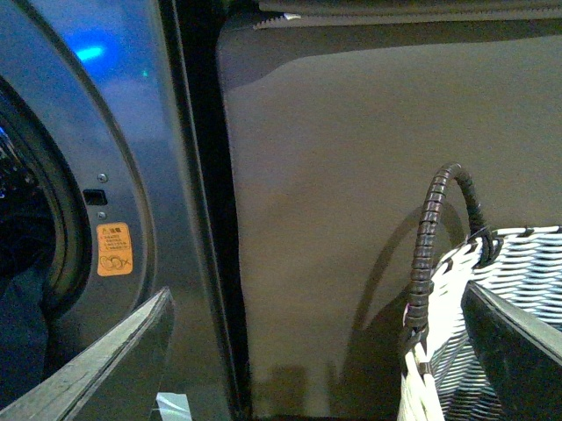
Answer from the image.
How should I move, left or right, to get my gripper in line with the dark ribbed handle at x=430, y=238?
Right!

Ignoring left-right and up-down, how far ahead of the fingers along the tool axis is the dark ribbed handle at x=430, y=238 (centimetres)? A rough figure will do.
10 cm along the approach axis.

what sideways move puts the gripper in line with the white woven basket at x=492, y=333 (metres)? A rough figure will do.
0.05 m right or so.

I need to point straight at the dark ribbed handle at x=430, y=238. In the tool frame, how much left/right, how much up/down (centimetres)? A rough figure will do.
It's 8 cm right and 4 cm down in the gripper's frame.

